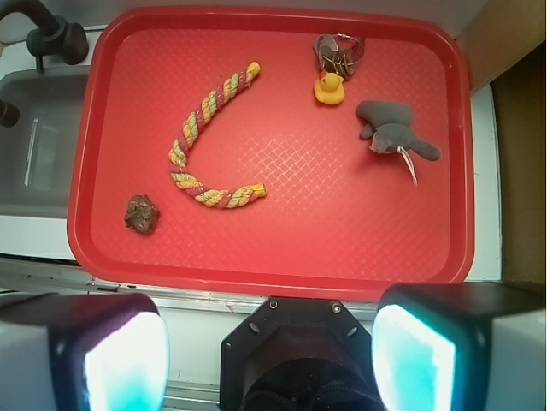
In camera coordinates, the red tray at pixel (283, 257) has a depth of 293 millimeters.
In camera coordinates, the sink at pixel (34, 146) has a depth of 318 millimeters.
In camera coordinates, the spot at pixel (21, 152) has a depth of 319 millimeters.
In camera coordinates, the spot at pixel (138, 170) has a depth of 308 millimeters.
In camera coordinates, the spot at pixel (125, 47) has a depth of 325 millimeters.
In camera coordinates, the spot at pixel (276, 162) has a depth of 303 millimeters.
